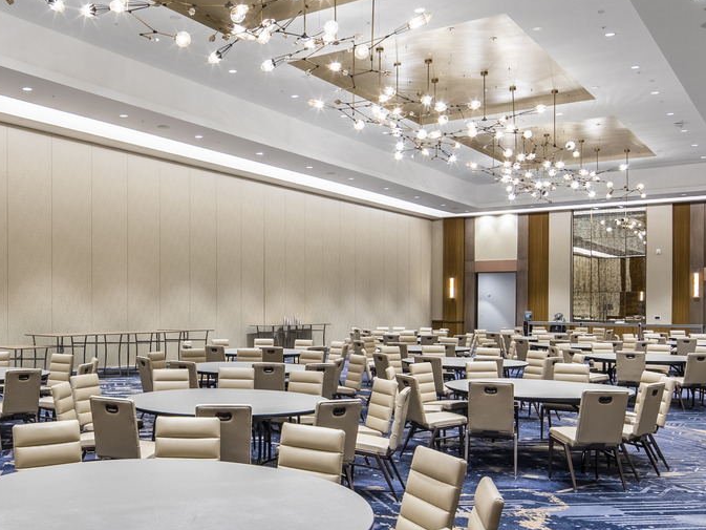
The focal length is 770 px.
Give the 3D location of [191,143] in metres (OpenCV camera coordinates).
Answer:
(-3.60, -2.70, 16.47)

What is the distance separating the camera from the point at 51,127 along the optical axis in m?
14.4

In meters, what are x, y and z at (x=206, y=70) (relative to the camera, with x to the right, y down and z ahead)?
(-2.71, -3.57, 13.64)

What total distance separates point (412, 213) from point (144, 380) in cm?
2168

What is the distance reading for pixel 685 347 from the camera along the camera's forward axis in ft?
53.9

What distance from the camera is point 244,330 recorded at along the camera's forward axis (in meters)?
20.6

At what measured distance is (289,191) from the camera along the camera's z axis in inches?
886

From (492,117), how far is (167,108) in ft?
25.4

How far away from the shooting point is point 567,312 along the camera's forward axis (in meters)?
28.8

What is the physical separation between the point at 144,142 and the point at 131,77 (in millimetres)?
3945

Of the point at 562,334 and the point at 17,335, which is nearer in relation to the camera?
the point at 17,335

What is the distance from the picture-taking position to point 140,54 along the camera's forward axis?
12.4 m

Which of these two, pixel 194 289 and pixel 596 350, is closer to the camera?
pixel 596 350

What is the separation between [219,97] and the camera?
15.0 m

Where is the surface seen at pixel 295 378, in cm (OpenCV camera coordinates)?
(-58, 105, 730)

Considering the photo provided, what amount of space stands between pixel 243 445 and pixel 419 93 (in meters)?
11.2

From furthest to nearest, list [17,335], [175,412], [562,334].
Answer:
[562,334], [17,335], [175,412]

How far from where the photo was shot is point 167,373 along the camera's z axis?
25.1ft

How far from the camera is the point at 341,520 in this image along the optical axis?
328cm

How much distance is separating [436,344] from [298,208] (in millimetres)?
9965

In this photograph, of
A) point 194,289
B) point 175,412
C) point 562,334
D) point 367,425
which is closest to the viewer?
point 175,412

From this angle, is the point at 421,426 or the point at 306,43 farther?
the point at 306,43

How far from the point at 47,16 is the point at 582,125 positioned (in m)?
12.7
